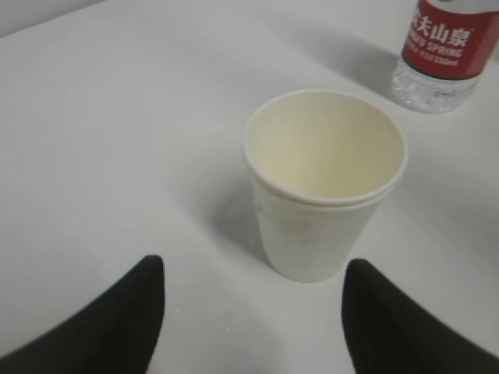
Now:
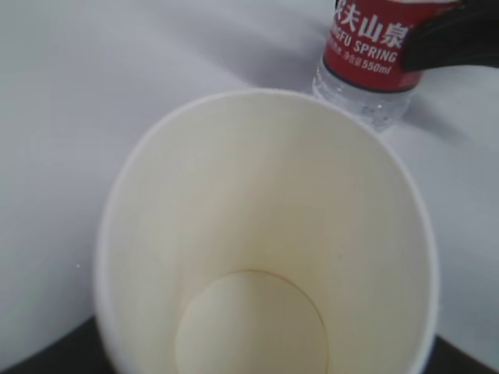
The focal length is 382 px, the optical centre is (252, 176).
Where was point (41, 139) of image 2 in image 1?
[198, 113]
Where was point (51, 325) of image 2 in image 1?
[205, 207]
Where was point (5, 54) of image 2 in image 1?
[176, 63]
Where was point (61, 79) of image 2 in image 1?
[208, 78]
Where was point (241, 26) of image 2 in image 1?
[335, 34]
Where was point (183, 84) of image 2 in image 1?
[286, 79]
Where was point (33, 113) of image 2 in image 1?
[193, 98]
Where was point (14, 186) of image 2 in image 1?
[184, 138]
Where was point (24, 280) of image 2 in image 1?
[191, 185]
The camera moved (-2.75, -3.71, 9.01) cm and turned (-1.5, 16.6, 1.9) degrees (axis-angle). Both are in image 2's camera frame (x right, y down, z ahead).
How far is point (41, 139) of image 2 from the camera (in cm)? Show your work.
Match in image 1: (198, 113)
Lens distortion: small
With the camera's turn undone = (198, 113) rotated by (1.5, -16.6, -1.9) degrees = (74, 100)
Disparity in y = 100 - 139 = -39 px
Pixels from centre = 100 - 176 = -76 px
Depth = (focal length * move down - pixels from centre * move ahead) / disparity = (382 * (-3.71) - (-76) * 9.01) / (-39) = (-1417.22 - (-684.76)) / (-39) = -732.46 / (-39) = 18.8 cm
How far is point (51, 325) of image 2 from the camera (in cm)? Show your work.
Match in image 1: (205, 207)
Lens distortion: small
With the camera's turn undone = (205, 207) rotated by (1.5, -16.6, -1.9) degrees = (86, 203)
Disparity in y = 203 - 325 = -122 px
Pixels from centre = 203 - 176 = 27 px
Depth = (focal length * move down - pixels from centre * move ahead) / disparity = (382 * (-3.71) - 27 * 9.01) / (-122) = (-1417.22 - 243.27) / (-122) = -1660.49 / (-122) = 13.6 cm
